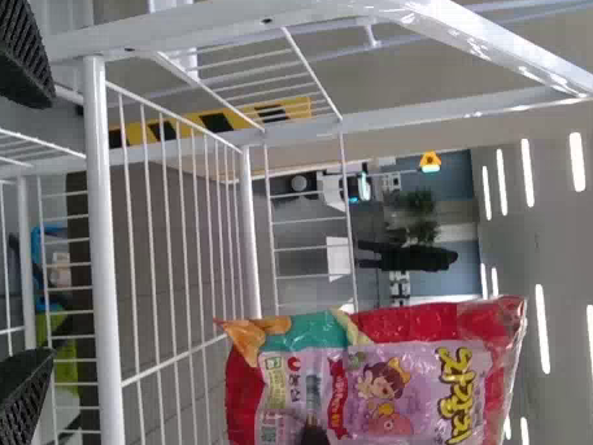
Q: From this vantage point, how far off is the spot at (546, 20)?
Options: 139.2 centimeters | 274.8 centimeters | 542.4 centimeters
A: 139.2 centimeters
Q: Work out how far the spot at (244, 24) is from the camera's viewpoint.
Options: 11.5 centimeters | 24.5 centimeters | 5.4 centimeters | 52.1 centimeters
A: 24.5 centimeters
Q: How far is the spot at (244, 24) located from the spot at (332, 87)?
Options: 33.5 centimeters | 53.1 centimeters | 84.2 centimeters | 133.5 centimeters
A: 133.5 centimeters
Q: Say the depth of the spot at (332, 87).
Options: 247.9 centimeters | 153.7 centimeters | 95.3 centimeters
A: 153.7 centimeters
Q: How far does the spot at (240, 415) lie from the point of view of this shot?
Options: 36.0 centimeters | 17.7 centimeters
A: 36.0 centimeters
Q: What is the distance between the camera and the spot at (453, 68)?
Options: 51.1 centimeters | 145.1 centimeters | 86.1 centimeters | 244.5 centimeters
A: 145.1 centimeters
